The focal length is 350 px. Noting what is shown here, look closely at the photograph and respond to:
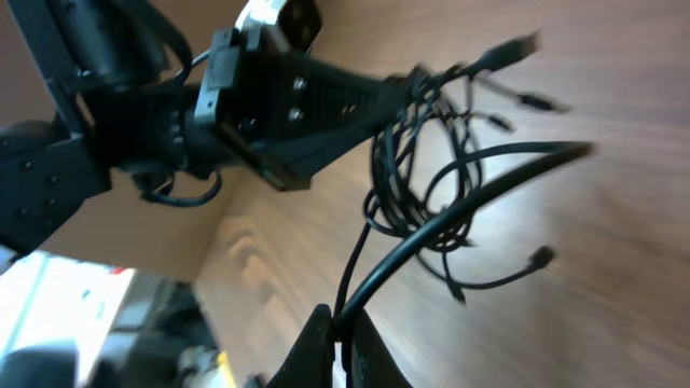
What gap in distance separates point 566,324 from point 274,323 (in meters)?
0.434

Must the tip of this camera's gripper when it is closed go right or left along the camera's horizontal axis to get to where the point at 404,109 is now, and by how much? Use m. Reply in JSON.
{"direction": "right", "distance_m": 0.035}

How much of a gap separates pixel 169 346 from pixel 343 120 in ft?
9.544

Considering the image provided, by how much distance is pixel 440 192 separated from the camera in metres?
0.416

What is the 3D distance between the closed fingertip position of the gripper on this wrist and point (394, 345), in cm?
34.1

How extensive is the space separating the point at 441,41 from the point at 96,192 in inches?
17.96

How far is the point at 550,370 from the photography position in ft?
0.933

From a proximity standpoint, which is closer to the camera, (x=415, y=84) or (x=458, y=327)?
(x=415, y=84)

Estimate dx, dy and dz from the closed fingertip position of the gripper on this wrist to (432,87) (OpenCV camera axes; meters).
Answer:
(0.052, -0.095, 0.103)

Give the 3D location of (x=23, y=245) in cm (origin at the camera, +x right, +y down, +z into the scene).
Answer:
(-18.6, 3.0, 20.2)

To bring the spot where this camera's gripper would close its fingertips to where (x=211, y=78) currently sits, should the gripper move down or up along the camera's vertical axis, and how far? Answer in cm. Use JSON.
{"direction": "up", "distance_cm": 9.6}

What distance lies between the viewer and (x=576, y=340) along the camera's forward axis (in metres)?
0.278

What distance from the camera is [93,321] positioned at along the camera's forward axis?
201.0 centimetres

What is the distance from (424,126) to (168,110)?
33.7 centimetres

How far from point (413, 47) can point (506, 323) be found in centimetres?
40.5

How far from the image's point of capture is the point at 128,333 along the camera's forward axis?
7.748ft

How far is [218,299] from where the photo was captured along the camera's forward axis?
76.0cm

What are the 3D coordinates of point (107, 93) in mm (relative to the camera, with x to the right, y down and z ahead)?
(-146, -63, 216)

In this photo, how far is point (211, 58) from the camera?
0.614ft

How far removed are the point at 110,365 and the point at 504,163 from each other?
283.2 centimetres

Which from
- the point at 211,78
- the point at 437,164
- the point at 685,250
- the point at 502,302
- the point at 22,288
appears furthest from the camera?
the point at 22,288

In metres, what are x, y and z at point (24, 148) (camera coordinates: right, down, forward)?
(-0.174, -0.025, 0.190)

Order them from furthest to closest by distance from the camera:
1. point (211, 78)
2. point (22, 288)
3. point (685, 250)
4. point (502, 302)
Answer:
point (22, 288)
point (502, 302)
point (685, 250)
point (211, 78)

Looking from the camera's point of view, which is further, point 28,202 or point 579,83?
point 579,83

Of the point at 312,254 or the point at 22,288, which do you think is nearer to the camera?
the point at 312,254

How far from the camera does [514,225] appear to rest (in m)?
0.340

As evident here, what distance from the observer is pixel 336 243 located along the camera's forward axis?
527mm
